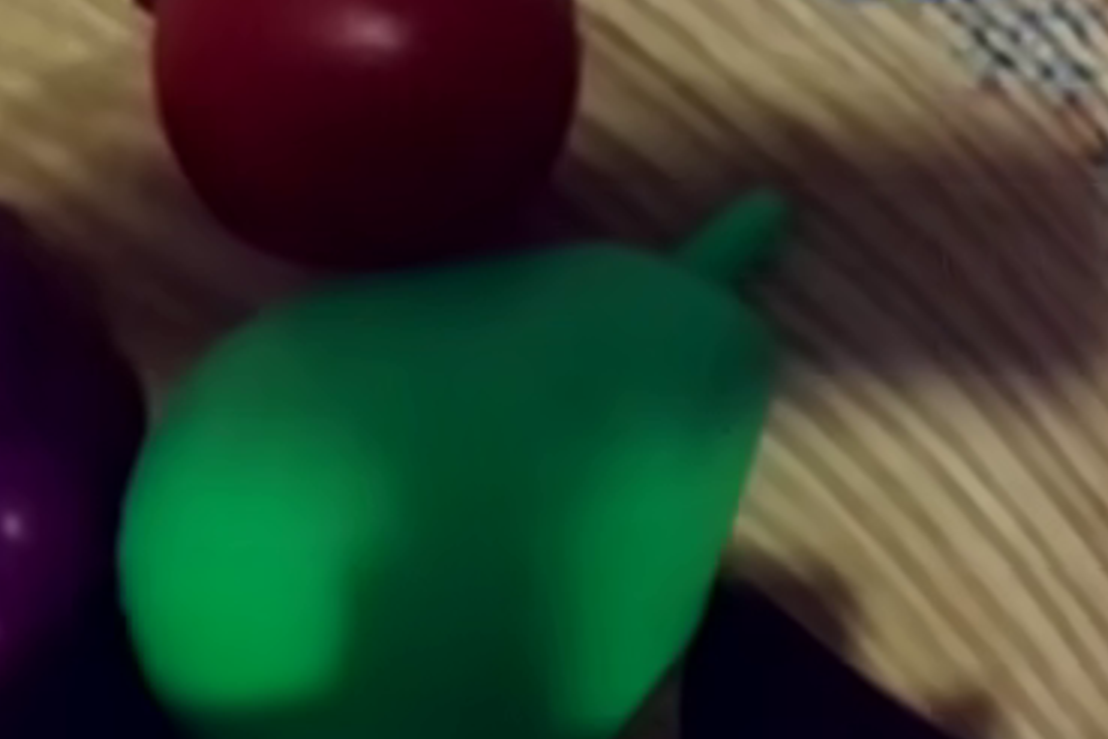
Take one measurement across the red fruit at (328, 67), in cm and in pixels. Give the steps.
Actual span ≈ 4.9 cm
Endpoints: (159, 100), (574, 21)
Span in the image = √((574 - 159)² + (100 - 21)²) = 422 px
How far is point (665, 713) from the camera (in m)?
0.169
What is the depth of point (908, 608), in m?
0.159
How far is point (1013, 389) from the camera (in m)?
0.150
